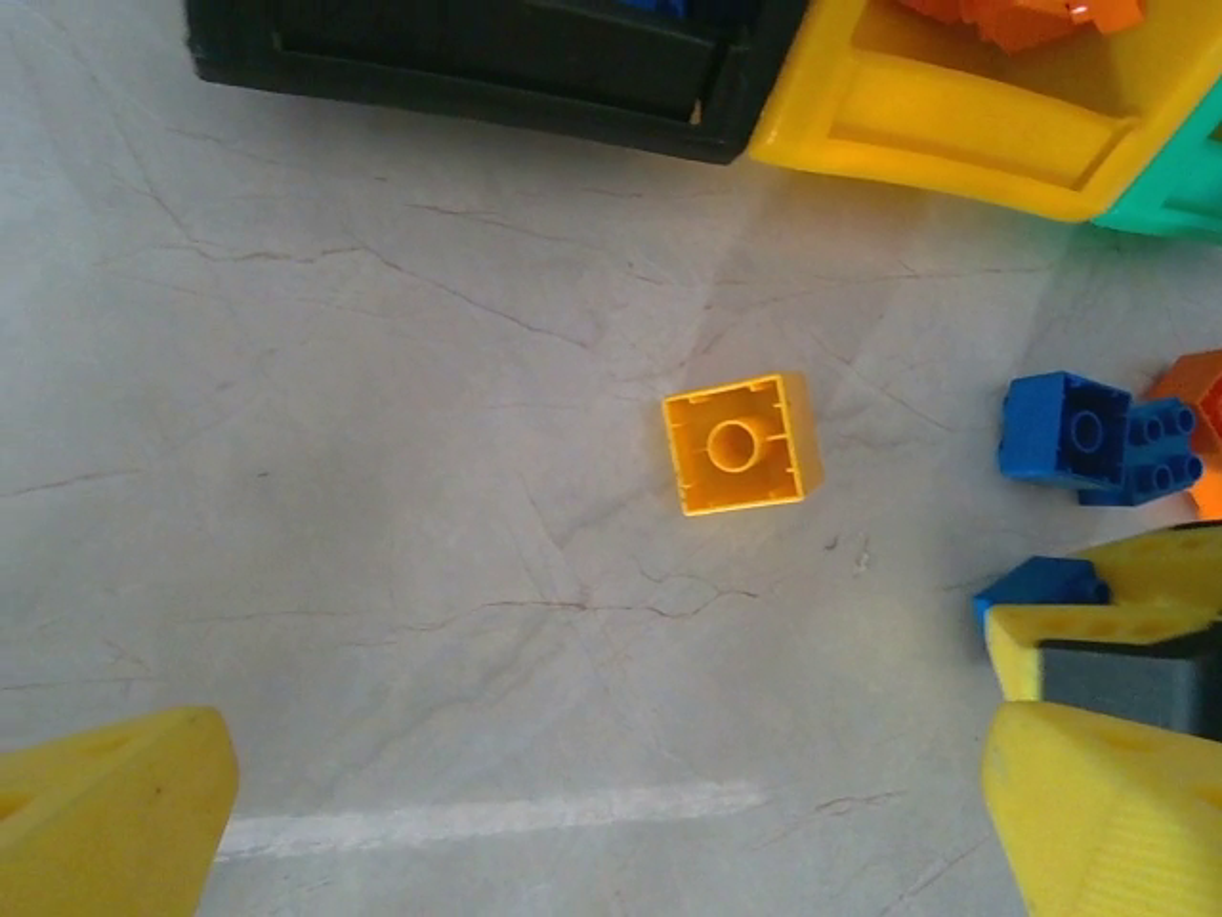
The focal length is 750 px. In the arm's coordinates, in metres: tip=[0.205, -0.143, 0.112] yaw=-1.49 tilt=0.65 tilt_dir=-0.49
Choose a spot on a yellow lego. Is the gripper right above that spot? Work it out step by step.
Yellow lego: pixel (741, 444)
Spot straight below the gripper: (452, 637)
Offset right in the image ≈ 0.069 m
Offset up in the image ≈ 0.047 m
Image right, in the arm's axes = (cos(yaw), sin(yaw)) = (cos(-1.49), sin(-1.49)) = (0.081, -0.997)
Image up, in the arm's axes = (-sin(yaw), cos(yaw)) = (0.997, 0.081)
Move = offset right * image right + offset up * image up = 0.069 * (0.081, -0.997) + 0.047 * (0.997, 0.081) = (0.052, -0.065) m
New position = tip + move = (0.205, -0.143) + (0.052, -0.065) = (0.257, -0.208) m
Distance to move = sqrt(0.052^2 + (-0.065)^2) = 0.083 m
Lined up (within 0.02 m)? 0.083 >= 0.02, so no
